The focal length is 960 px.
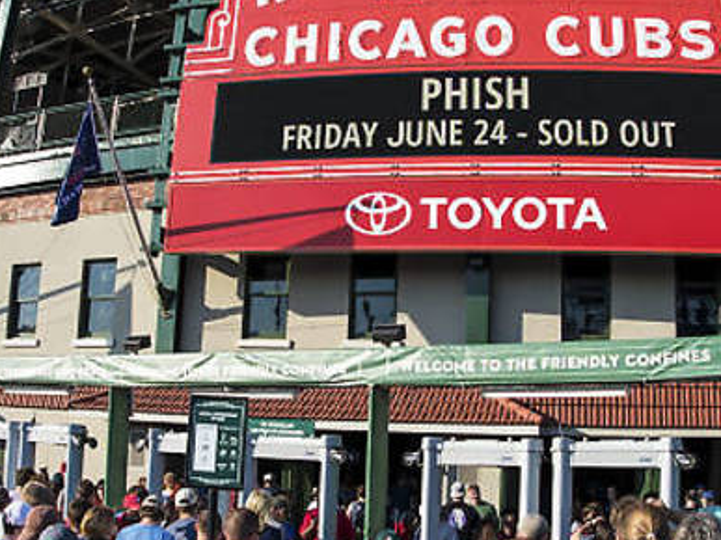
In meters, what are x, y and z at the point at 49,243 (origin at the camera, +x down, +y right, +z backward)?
(-0.58, -6.54, -21.13)

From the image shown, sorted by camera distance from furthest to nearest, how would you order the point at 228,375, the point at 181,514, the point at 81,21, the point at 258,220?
the point at 81,21, the point at 258,220, the point at 228,375, the point at 181,514

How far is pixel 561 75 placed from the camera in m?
16.6

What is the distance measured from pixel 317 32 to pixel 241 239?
4129 millimetres

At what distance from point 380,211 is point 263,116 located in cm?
298

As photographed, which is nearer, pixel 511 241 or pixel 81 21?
pixel 511 241

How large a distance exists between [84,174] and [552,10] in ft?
29.6

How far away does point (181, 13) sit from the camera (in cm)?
2002

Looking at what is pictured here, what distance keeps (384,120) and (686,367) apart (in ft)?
26.2

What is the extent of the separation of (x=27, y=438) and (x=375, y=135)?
766 cm

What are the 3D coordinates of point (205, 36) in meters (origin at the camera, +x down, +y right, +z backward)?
(-4.56, -2.98, -19.07)

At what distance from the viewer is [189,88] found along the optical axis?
18.4 meters

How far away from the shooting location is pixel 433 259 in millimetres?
17567

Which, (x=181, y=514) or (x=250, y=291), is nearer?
(x=181, y=514)

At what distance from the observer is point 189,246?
17678 mm

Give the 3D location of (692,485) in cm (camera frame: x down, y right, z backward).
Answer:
(420, 646, -1809)

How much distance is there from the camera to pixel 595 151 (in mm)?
16099

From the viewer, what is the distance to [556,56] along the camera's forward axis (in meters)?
16.7

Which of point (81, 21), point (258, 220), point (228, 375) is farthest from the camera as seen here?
point (81, 21)

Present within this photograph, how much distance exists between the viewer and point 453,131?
16.6 metres

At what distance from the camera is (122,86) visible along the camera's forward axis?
29.2 m

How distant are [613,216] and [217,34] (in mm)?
8409
